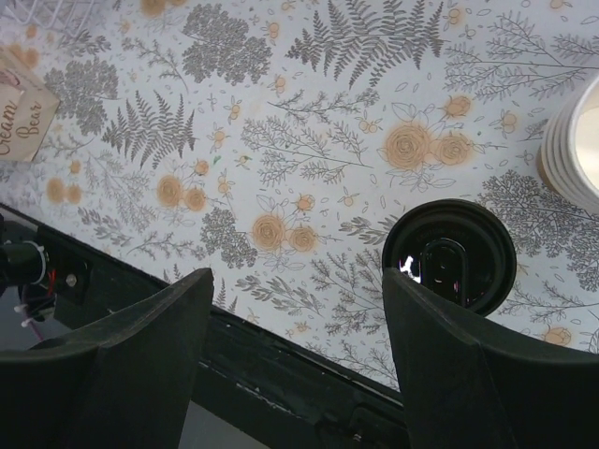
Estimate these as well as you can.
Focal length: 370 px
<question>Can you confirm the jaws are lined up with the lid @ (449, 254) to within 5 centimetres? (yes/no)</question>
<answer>no</answer>
